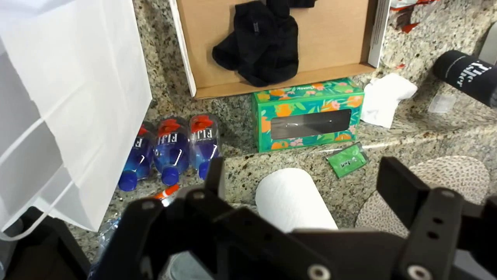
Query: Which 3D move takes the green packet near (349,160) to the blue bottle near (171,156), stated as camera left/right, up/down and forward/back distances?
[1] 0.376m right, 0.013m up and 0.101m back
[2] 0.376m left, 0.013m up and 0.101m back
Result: [2]
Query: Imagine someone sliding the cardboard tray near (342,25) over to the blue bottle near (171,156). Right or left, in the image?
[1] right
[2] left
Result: [2]
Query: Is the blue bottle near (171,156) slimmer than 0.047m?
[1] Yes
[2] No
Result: [2]
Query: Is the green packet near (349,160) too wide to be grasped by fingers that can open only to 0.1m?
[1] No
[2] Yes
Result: [1]
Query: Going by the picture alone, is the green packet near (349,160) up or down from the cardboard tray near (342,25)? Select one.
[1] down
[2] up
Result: [1]
